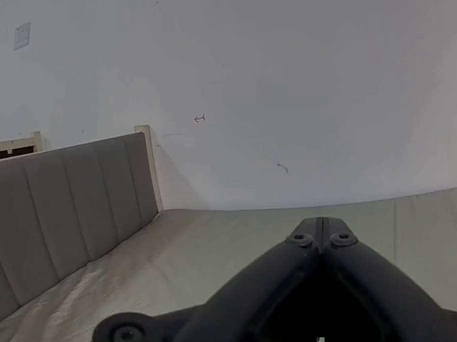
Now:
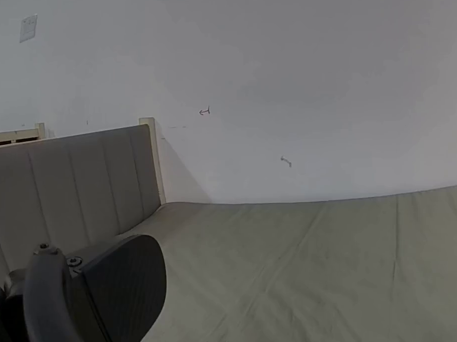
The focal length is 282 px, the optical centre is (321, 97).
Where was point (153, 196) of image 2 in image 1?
[150, 204]
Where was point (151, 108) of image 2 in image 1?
[145, 116]
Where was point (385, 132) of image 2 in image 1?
[382, 136]
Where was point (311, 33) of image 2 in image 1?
[305, 37]
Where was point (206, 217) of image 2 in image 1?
[204, 225]
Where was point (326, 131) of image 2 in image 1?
[322, 136]
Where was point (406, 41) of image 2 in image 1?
[401, 44]
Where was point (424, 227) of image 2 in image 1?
[422, 232]
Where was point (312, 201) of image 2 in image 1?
[309, 207]
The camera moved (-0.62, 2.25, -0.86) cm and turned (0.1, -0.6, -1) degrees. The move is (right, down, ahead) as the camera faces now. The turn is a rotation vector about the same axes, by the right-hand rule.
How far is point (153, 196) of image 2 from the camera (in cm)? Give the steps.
Match in image 1: (150, 204)
Lens distortion: too large to triangulate
Depth ≈ 101.9 cm
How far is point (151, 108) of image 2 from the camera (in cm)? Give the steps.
Match in image 1: (145, 116)
Lens distortion: too large to triangulate
Depth ≈ 112.7 cm
